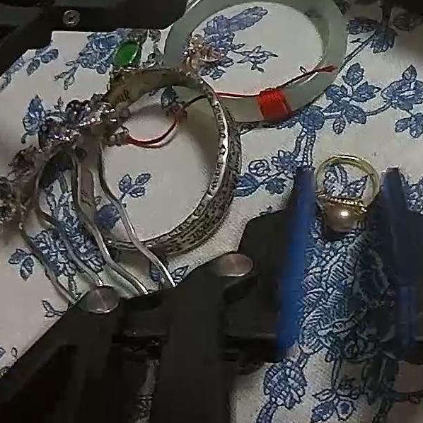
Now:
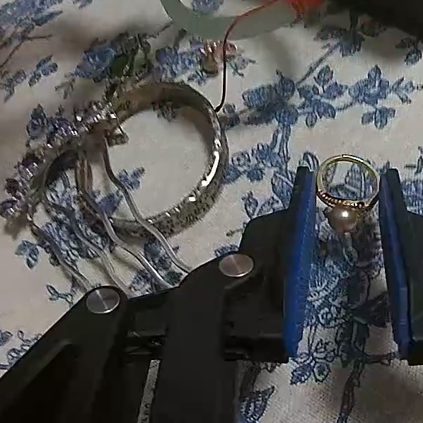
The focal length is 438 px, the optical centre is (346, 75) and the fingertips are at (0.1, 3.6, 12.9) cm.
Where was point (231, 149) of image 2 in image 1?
[248, 156]
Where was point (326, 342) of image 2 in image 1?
[351, 379]
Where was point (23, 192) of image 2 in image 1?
[14, 200]
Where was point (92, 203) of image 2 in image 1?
[89, 214]
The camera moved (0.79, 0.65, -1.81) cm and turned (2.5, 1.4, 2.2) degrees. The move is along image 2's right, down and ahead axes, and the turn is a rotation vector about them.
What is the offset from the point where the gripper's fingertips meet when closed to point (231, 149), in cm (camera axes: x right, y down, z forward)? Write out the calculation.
Same point in image 1: (248, 156)
Lens distortion: small
With the camera's turn undone = (248, 156) rotated by (-2.5, -1.4, -2.2) degrees = (239, 180)
Disparity in y = 180 - 149 = 31 px
Pixels from centre = 180 - 75 = 105 px
Depth = (focal length · move down - pixels from centre · move ahead) / disparity = (438 · 0.65 - 105 · (-1.81)) / 31 = (284.7 - (-190.05)) / 31 = 474.75 / 31 = 15.3 cm
Right of the camera ≈ -4.2 cm
Down from the camera ≈ 2.7 cm
Offset = (right, down, depth) - fingertips = (-4.2, 2.7, 15.3) - (0.1, 3.6, 12.9) = (-4.3, -0.9, 2.4) cm
Is that point where the fingertips would close? no
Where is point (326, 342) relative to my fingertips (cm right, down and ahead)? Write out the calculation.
Same point in image 1: (351, 379)
Lens distortion: too large to triangulate
Estimated depth ≈ 11.0 cm
Right of the camera ≈ -0.6 cm
Down from the camera ≈ 7.8 cm
Offset = (right, down, depth) - fingertips = (-0.6, 7.8, 11.0) - (0.1, 3.6, 12.9) = (-0.7, 4.2, -1.9) cm
Is that point where the fingertips would close? no
